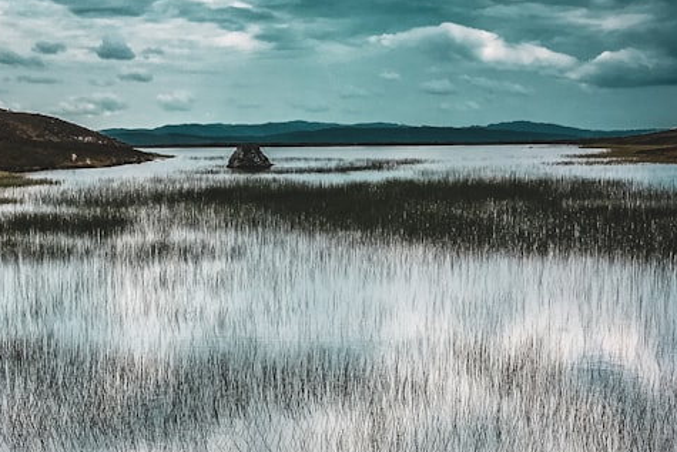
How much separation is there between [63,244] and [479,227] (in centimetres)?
2465

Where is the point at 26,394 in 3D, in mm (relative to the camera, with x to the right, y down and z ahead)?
(-7671, 4157, 17359)

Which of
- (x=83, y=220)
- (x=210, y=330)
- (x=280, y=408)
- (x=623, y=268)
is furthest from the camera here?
(x=83, y=220)

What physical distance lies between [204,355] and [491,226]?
30.0 meters

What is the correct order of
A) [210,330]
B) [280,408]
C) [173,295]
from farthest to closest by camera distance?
[173,295], [210,330], [280,408]

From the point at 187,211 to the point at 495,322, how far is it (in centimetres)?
3525

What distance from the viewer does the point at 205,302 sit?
27.1m

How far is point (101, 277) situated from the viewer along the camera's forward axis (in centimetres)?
3127

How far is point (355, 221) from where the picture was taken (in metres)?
49.6

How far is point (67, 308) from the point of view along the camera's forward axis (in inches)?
1019

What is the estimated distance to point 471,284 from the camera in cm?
3103

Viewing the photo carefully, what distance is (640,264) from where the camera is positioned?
3550cm

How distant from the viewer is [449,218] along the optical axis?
5136 centimetres

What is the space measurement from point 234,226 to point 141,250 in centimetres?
1042

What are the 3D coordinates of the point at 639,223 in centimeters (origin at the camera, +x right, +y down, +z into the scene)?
(1779, -10, 4870)

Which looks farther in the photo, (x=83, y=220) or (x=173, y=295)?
(x=83, y=220)

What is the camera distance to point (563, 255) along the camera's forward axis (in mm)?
37845

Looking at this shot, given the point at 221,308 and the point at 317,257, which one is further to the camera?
the point at 317,257

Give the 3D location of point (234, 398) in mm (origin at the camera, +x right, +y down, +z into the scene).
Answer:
(-2531, 4163, 17722)

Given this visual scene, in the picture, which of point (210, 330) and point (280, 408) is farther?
point (210, 330)

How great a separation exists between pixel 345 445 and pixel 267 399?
9.79 feet

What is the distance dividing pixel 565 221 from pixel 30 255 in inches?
1289

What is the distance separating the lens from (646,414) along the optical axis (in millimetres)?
17833
